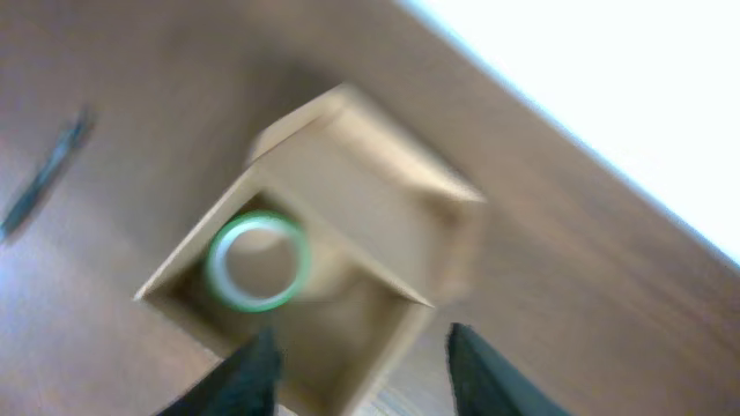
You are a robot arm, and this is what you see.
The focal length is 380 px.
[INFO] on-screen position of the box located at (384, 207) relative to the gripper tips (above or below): above
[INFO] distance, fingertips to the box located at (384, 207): 26.6 cm
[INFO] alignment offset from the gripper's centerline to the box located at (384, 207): right: 1.5 cm / down: 7.8 cm
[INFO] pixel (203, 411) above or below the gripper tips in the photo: below
